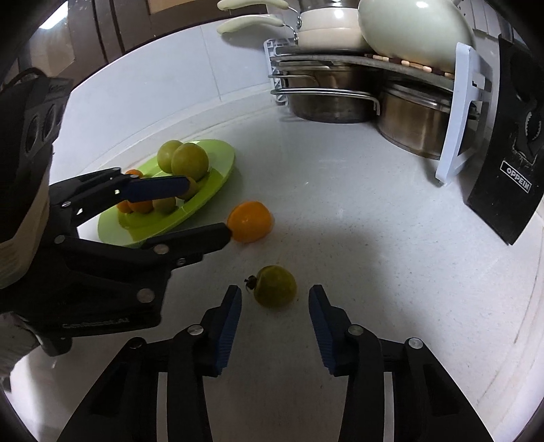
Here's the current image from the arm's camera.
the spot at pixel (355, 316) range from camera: 126 millimetres
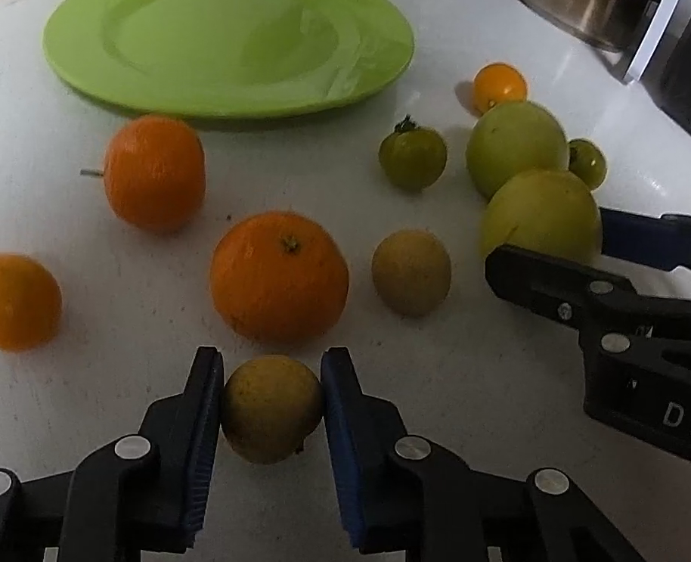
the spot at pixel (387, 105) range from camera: 239 millimetres
